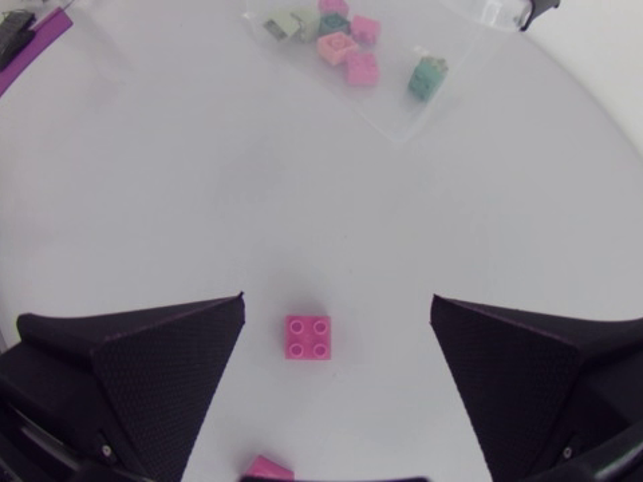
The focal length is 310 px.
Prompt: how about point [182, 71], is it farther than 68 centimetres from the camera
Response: No

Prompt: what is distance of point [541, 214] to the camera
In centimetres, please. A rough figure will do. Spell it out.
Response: Twenty-six centimetres

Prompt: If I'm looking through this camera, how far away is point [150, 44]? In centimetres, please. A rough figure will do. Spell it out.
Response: Thirty centimetres

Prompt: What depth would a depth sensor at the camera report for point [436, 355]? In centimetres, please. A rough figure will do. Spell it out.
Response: Twenty-two centimetres

